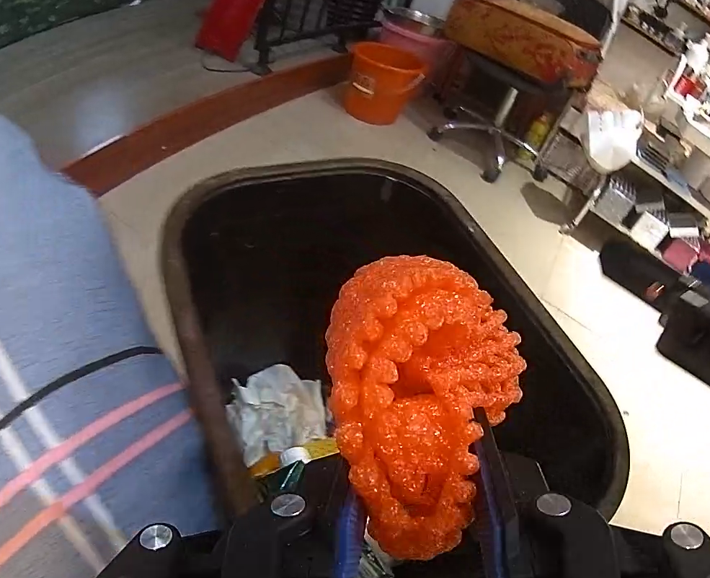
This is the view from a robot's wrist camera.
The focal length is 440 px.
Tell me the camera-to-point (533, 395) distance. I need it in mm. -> Around 262 mm.
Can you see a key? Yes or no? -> No.
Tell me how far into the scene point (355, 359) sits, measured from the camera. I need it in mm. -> Around 91 mm.
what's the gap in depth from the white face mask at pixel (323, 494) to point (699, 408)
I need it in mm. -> Not in frame.
